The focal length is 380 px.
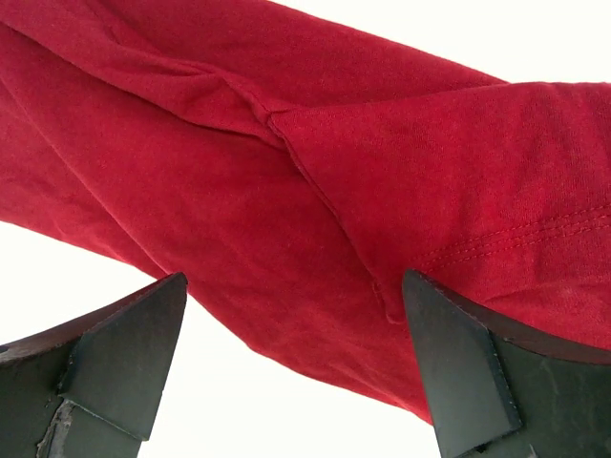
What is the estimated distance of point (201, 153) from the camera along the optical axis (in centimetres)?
17.1

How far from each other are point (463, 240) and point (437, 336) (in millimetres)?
53

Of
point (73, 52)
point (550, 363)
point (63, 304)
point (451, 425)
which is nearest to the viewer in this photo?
point (550, 363)

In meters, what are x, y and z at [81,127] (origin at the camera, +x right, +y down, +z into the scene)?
(-0.103, -0.048, 0.171)

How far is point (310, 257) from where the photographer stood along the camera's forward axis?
16.9 cm

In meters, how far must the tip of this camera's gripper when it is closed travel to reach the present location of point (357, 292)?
0.034

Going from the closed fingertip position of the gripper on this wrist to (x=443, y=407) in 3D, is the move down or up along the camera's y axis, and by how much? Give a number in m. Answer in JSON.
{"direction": "down", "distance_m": 0.032}

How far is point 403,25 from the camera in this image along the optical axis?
160 millimetres

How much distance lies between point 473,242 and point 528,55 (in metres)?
0.082

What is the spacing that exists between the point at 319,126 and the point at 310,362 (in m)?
0.118

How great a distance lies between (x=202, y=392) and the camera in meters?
0.247

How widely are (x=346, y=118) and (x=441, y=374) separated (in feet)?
0.330

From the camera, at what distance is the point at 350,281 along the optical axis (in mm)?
168

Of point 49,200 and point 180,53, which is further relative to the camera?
point 49,200

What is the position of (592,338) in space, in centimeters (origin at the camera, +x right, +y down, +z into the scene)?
(11.3, 4.2, 14.7)

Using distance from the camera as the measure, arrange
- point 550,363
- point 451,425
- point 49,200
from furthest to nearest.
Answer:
point 49,200
point 451,425
point 550,363

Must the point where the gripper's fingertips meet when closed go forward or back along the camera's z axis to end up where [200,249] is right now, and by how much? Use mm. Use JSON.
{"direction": "forward", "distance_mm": 28}

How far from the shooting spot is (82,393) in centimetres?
8.1

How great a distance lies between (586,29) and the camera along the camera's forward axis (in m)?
0.148

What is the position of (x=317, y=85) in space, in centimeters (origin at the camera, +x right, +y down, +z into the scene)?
(0.4, -6.3, 16.2)

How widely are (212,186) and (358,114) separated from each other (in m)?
0.071

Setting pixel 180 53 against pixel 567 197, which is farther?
pixel 180 53

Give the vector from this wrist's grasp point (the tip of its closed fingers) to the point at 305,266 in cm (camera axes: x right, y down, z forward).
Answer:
(0.5, -0.3, 2.2)

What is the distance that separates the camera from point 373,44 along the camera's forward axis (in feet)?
0.513

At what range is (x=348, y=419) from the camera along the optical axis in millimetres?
231

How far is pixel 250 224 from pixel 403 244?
0.221 ft

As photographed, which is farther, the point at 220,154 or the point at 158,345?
the point at 220,154
